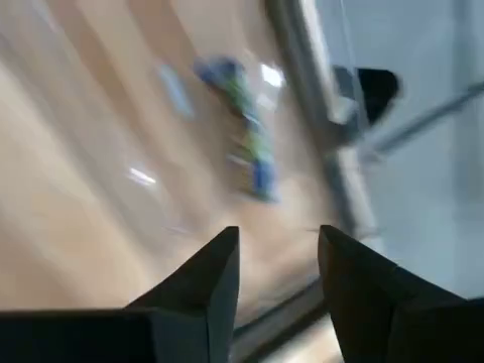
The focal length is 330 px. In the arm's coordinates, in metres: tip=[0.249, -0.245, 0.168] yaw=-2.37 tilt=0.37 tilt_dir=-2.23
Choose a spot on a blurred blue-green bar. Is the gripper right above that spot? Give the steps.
Blurred blue-green bar: at (247, 141)
Where the gripper would land: (179, 139)
Offset right in the image: about 0.059 m
Offset up in the image: about -0.003 m
Image right, in the arm's axes = (cos(yaw), sin(yaw)) = (cos(-2.37), sin(-2.37)) = (-0.717, -0.697)
Image up, in the arm's axes = (-sin(yaw), cos(yaw)) = (0.697, -0.717)
Move = offset right * image right + offset up * image up = 0.059 * (-0.717, -0.697) + (-0.003) * (0.697, -0.717) = (-0.044, -0.039) m
Target = tip + move = (0.249, -0.245) + (-0.044, -0.039) = (0.205, -0.284) m
Distance to move = sqrt((-0.044)^2 + (-0.039)^2) = 0.059 m
Lined up (within 0.02 m)? 0.059 >= 0.02, so no
